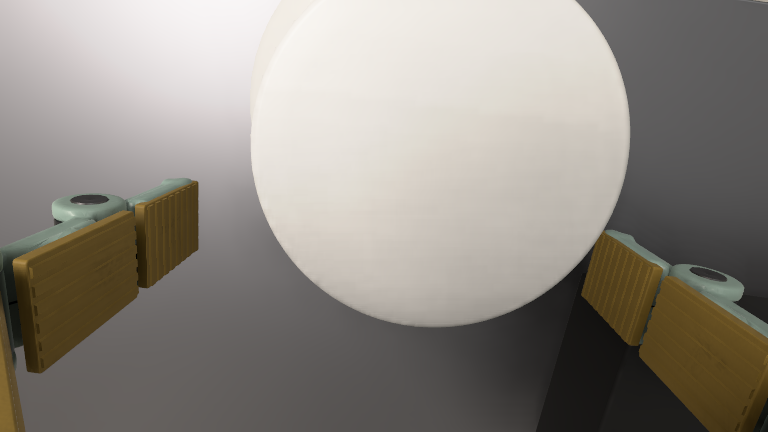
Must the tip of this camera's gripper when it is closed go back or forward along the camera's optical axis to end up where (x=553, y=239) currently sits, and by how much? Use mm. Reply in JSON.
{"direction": "back", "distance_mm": 139}

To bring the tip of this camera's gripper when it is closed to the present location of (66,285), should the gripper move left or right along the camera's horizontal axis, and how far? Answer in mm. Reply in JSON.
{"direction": "left", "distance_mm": 91}

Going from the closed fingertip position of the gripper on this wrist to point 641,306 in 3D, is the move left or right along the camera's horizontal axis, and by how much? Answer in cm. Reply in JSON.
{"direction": "right", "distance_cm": 8.8}

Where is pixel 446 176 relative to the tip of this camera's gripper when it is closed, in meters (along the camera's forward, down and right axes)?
(-0.142, -0.015, 0.003)

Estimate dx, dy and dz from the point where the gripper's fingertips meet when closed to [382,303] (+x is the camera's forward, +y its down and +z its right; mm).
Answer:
(-136, 2, -5)

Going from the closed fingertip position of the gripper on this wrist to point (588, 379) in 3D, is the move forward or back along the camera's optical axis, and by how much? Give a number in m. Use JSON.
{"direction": "forward", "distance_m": 0.031}

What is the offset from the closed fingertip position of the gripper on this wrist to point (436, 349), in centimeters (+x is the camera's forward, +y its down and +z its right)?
(11.8, 8.5, 3.2)

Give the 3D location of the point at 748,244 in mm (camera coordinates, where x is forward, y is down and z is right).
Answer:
(290, 19, 238)

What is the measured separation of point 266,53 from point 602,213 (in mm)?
106

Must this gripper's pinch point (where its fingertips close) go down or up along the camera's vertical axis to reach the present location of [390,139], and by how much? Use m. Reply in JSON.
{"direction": "up", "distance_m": 0.020}

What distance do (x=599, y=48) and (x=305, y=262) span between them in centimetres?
4.6

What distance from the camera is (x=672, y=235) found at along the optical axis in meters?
0.289

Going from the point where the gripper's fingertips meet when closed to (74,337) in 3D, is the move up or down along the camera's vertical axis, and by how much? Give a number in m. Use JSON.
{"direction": "down", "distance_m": 0.024}

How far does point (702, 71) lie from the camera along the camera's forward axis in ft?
0.854

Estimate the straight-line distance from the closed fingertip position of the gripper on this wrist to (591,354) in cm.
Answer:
12.4

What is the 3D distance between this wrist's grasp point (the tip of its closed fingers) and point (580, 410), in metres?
0.139

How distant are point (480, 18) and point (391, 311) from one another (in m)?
0.040

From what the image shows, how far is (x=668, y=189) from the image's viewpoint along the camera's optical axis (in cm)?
28.1

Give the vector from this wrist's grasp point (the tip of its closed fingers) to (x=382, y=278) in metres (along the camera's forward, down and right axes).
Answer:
(-0.137, -0.001, -0.005)

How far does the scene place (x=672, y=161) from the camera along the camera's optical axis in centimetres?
27.6
